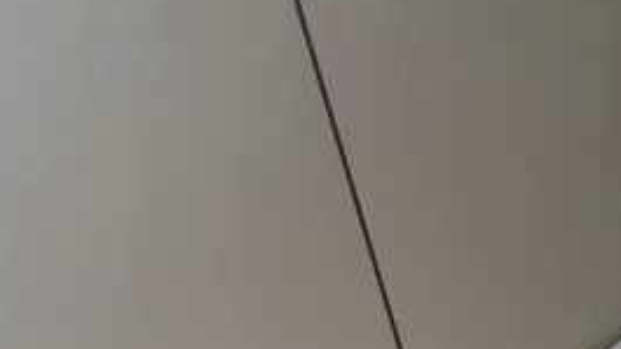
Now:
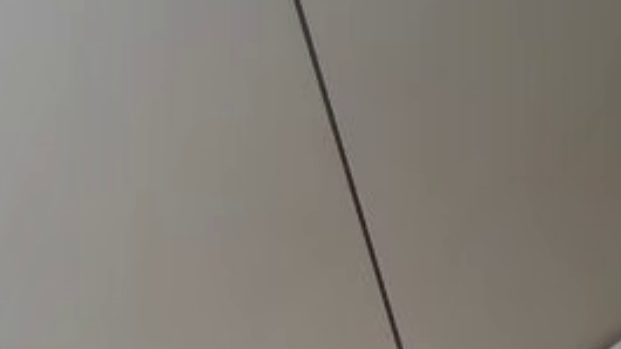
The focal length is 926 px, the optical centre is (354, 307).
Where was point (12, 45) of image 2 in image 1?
[13, 46]
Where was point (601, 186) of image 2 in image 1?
[600, 186]
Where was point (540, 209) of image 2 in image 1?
[539, 210]
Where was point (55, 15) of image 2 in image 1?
[55, 16]
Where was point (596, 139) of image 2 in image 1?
[596, 139]
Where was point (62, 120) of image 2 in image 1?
[62, 121]
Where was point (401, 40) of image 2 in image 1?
[401, 41]
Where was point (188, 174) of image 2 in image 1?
[188, 174]
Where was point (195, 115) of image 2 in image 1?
[195, 116]
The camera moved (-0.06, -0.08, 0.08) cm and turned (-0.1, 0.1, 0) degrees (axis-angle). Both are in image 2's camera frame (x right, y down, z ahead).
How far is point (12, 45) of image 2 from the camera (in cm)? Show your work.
Match in image 1: (13, 46)
Lens distortion: small
With the camera's turn undone = (13, 46) rotated by (0.1, -0.1, 0) degrees = (11, 44)
Parallax in x = 11 − 12 = -1 px, too small to triangulate
Depth ≈ 44.3 cm
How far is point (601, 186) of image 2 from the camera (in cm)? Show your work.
Match in image 1: (600, 186)
Lens distortion: small
With the camera's turn undone = (600, 186) rotated by (0.1, -0.1, 0) degrees = (598, 184)
Parallax in x = 598 − 601 = -3 px, too small to triangulate
Depth ≈ 71.9 cm
